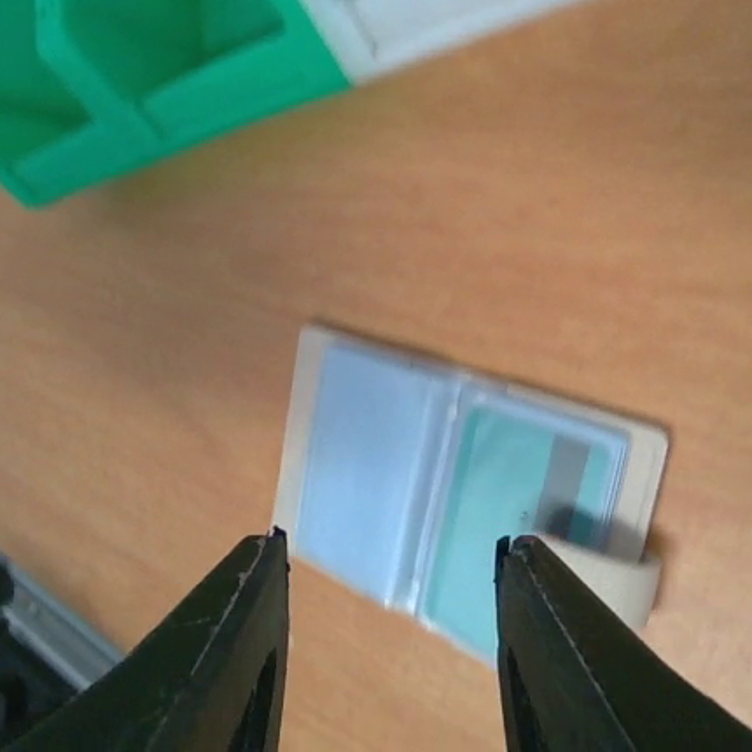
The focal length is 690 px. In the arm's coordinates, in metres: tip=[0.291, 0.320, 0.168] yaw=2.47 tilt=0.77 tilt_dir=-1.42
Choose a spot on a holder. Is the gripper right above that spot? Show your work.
Holder: pixel (357, 490)
Where the gripper would land: (674, 448)
Gap right in the image ~ -0.122 m
Gap up in the image ~ -0.025 m
Image right, in the arm's axes = (cos(yaw), sin(yaw)) = (cos(2.47), sin(2.47)) = (-0.783, 0.622)
Image up, in the arm's axes = (-sin(yaw), cos(yaw)) = (-0.622, -0.783)
Move = gap right * image right + gap up * image up = -0.122 * (-0.783, 0.622) + (-0.025) * (-0.622, -0.783) = (0.111, -0.056) m
New position = tip + move = (0.291, 0.320) + (0.111, -0.056) = (0.402, 0.264) m
Length of the move = sqrt(0.111**2 + (-0.056)**2) = 0.124 m
Lined up (within 0.02 m)? 0.124 >= 0.02, so no
